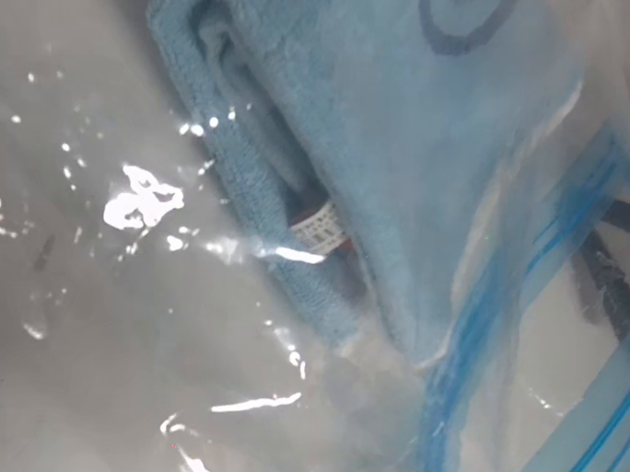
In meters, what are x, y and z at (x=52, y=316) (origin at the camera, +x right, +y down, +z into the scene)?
(-0.059, 0.017, 0.129)

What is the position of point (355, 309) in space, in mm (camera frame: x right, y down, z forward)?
(11, 22, 200)

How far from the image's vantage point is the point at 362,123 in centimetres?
17.8

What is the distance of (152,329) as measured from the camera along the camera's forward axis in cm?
14.9

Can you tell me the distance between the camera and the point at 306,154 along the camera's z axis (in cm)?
16.6

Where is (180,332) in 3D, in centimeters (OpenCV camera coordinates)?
(-3.5, 2.3, 15.6)

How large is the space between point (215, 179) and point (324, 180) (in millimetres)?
29

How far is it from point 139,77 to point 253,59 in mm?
28

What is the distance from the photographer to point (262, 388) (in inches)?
7.02

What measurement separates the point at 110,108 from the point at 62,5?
0.023 metres

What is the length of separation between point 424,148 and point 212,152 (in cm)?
7.3

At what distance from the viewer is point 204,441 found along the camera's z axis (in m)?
0.161

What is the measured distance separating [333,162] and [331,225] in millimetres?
18

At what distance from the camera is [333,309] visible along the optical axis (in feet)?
0.640

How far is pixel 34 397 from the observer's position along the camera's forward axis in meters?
0.124

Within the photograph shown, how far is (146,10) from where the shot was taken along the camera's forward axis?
0.496 feet

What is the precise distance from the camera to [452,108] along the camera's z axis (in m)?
0.216
